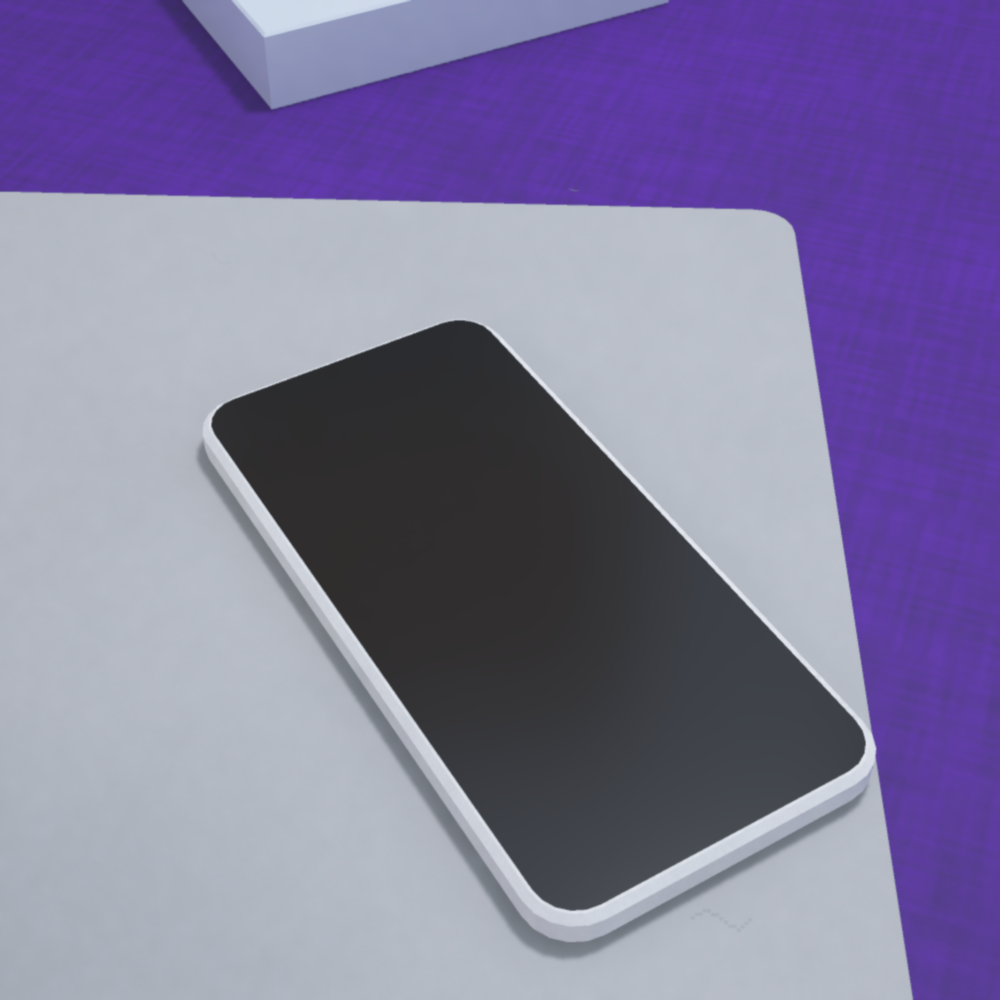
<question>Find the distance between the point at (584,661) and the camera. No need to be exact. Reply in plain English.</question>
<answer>The camera is 309 millimetres from the point at (584,661).</answer>
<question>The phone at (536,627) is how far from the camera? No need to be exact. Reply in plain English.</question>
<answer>The depth is 315 millimetres.</answer>
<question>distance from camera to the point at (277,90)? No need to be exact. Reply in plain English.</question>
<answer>Maybe 460 millimetres.</answer>
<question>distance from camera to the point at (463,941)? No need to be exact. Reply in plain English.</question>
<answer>276 millimetres, roughly.</answer>
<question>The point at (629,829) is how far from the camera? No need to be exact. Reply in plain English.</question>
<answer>Roughly 282 millimetres.</answer>
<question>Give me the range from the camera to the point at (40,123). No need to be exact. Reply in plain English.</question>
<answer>Maybe 459 millimetres.</answer>
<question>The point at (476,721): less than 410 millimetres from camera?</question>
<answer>Yep.</answer>
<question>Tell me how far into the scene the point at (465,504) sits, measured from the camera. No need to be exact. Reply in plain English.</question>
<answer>Depth: 339 millimetres.</answer>
